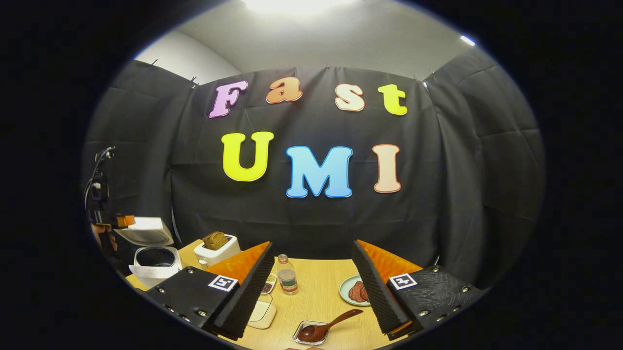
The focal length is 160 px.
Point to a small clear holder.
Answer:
[298,335]

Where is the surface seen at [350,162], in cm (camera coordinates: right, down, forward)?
(19.7, -9.0, 78.5)

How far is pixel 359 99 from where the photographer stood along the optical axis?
0.82 metres

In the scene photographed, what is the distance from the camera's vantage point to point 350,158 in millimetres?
787

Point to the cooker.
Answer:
(155, 265)

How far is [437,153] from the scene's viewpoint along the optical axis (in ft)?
2.43

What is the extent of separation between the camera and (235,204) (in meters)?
0.79

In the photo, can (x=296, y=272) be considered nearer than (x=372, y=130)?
Yes

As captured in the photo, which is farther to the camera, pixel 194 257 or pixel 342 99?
pixel 342 99

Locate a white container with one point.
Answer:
(263,311)

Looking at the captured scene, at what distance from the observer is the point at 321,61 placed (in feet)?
5.13

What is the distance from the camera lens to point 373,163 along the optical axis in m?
0.78

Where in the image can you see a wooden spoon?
[322,330]

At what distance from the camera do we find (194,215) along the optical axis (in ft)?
2.55

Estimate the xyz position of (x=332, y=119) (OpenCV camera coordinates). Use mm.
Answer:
(109, -368, 805)

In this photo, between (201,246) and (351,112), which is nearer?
(201,246)

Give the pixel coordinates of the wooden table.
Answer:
(321, 297)

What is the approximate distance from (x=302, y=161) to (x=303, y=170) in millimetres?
54

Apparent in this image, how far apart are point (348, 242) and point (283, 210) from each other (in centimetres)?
39.4

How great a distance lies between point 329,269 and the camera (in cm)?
57.1

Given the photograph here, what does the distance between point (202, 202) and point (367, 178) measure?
97.9 centimetres

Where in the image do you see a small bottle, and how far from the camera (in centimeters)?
(288, 275), 39.0 centimeters

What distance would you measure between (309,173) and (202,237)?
2.855 ft
